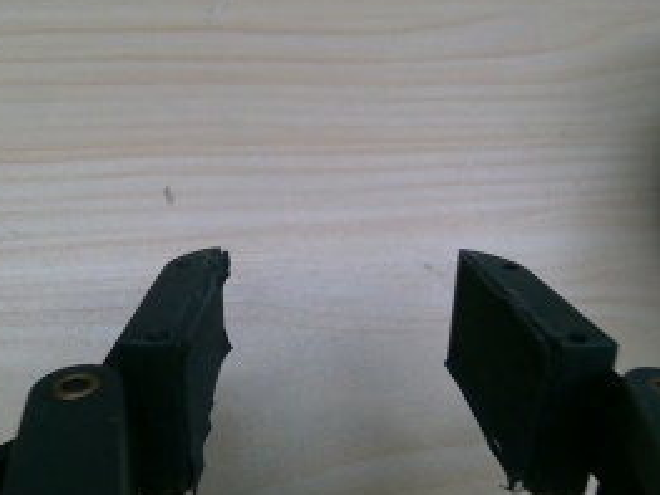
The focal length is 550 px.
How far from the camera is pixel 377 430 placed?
12.0 cm

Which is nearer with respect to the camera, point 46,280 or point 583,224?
point 46,280

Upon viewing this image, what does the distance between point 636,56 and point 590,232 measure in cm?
8.8

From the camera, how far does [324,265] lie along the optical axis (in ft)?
0.460

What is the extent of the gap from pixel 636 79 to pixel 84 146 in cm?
18.6

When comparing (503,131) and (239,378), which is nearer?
(239,378)

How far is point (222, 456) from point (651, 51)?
8.14 inches

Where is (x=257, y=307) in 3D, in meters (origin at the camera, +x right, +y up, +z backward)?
(-0.018, -0.015, -0.131)

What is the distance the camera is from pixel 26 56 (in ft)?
0.535

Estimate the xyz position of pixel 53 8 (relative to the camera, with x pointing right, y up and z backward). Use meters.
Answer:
(-0.091, 0.079, -0.176)

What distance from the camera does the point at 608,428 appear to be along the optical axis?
7.3 cm

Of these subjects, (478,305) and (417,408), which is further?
(417,408)

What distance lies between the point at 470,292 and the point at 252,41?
0.126m

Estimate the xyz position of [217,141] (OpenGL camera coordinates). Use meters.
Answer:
(-0.033, 0.030, -0.157)

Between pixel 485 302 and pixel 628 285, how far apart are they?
0.271 ft

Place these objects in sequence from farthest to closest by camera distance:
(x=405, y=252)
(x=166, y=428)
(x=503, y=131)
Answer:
1. (x=503, y=131)
2. (x=405, y=252)
3. (x=166, y=428)

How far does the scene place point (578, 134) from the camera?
0.591ft

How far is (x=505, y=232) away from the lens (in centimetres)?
15.5

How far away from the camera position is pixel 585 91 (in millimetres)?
192

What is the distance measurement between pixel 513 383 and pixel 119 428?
55 millimetres

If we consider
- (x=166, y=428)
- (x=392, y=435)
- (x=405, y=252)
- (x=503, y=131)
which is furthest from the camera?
(x=503, y=131)

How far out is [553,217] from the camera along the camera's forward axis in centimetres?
16.0

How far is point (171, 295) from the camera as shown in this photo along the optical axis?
8.4 centimetres
